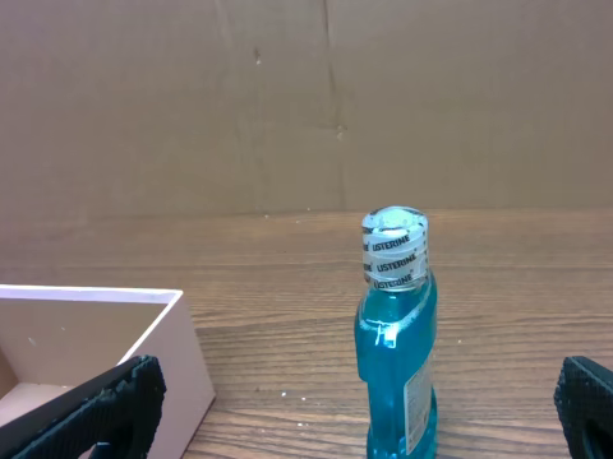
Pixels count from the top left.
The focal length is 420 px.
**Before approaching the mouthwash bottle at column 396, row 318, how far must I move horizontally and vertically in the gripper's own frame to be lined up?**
2 cm to the right, 5 cm down

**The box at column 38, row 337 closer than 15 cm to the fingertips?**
no

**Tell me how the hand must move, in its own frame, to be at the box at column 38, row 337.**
25 cm to the left, 15 cm down, 19 cm forward

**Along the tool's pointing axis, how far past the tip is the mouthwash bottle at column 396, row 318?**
9 cm

